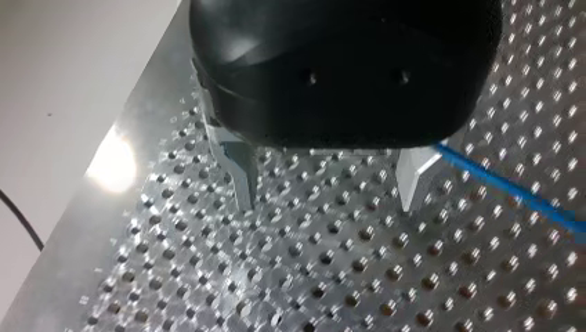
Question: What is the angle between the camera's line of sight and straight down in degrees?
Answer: 31°

